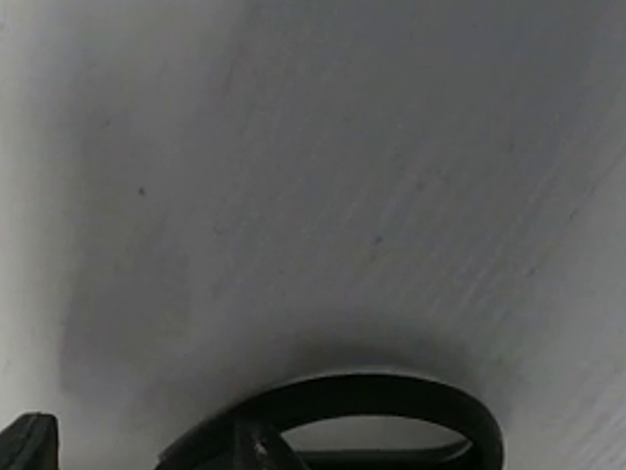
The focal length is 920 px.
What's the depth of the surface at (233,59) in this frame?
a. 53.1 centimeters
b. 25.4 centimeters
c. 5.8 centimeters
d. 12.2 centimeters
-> d.
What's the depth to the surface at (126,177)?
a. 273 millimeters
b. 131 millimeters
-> b.
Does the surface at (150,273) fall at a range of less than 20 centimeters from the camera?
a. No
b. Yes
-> b.
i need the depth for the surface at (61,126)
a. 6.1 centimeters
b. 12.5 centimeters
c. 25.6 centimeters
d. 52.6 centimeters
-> b.
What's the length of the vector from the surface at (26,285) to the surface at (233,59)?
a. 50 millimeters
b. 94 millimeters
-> a.
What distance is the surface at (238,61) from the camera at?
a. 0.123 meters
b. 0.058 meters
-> a.
